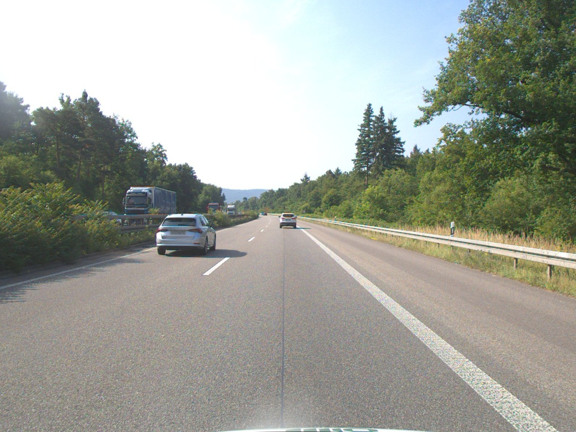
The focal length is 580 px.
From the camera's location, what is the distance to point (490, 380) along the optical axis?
5.47 m

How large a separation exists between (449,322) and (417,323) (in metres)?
0.55

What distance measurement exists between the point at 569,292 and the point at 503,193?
38.5m

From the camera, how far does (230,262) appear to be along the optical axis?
18.6 metres

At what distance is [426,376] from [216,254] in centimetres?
1699

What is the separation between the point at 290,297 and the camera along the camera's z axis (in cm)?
1089

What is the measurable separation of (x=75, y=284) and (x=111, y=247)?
9.43 m

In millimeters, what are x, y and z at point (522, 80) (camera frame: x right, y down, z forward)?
(12237, -6763, 30069)

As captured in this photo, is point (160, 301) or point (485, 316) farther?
point (160, 301)

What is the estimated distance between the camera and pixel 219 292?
11.6 m

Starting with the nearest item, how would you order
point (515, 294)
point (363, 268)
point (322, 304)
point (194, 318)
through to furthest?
point (194, 318)
point (322, 304)
point (515, 294)
point (363, 268)

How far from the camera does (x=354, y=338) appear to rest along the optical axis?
7.43 meters

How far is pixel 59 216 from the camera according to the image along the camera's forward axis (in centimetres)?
1877

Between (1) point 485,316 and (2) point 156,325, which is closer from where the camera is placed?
(2) point 156,325

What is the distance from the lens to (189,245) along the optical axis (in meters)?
19.0

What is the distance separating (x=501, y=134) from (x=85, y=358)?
3156 centimetres

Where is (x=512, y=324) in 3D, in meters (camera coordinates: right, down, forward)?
(3.29, 1.52, 8.48)

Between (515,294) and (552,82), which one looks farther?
(552,82)

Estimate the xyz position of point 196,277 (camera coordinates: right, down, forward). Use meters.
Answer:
(-2.19, 1.42, 14.05)

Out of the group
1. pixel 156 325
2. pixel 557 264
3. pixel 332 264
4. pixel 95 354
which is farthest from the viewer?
pixel 332 264

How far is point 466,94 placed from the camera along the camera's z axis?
3279cm

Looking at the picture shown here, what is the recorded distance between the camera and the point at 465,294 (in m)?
11.6

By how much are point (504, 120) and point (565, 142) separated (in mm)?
7640
